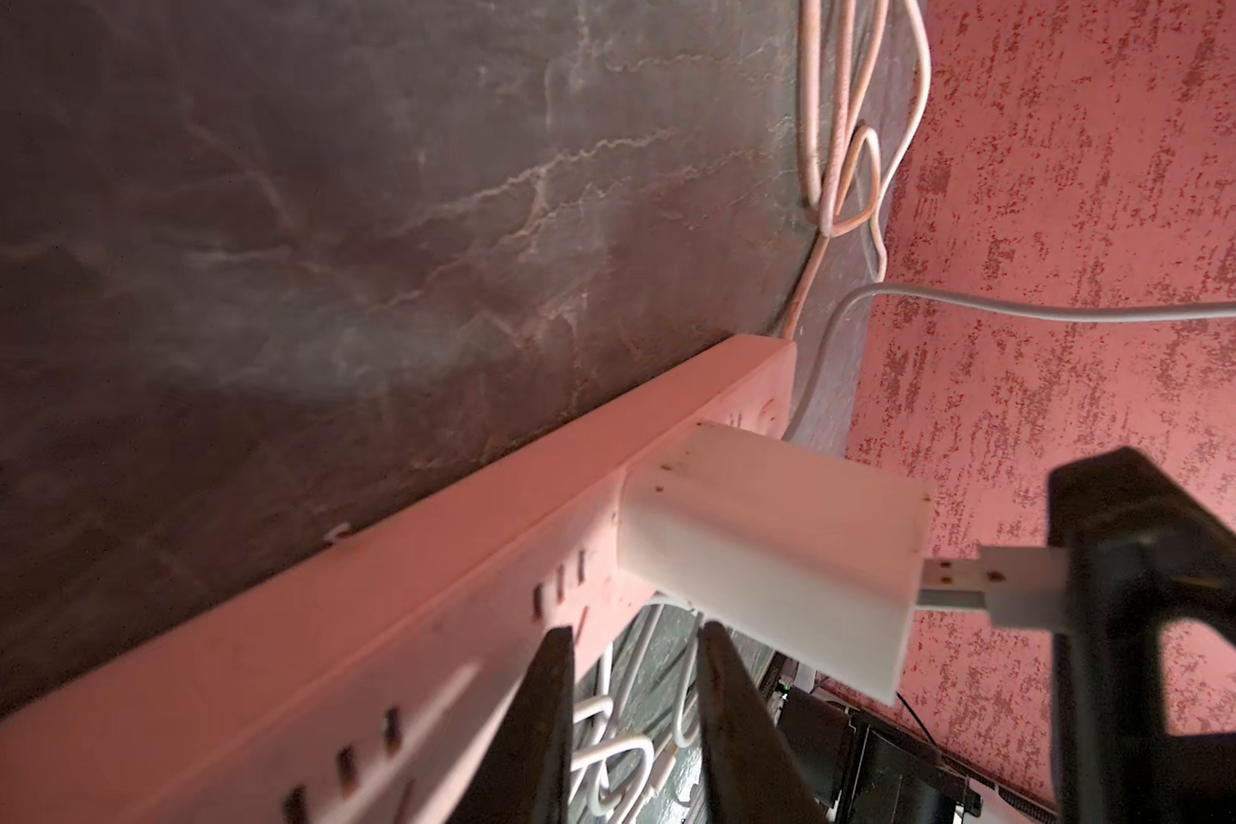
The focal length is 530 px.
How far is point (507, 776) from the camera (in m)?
0.06
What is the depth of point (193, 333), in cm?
6.9
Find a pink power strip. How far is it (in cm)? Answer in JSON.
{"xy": [347, 619], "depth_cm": 7.3}
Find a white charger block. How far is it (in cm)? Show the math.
Position in the image: (768, 562)
Endpoints: (620, 510), (916, 596)
Span in pixels = sqrt((916 - 620)^2 + (596 - 510)^2) = 308 px
Actual span ≈ 5.7 cm
Distance = focal length * actual span / span in pixels = 530 * 5.7 / 308 = 9.8 cm
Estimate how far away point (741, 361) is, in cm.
19.3
